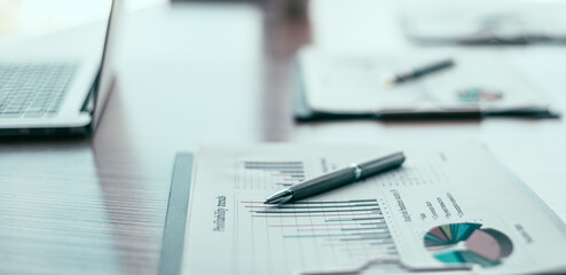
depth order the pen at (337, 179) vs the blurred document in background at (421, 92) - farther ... the blurred document in background
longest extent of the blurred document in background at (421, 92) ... 284mm
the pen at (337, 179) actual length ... 134mm
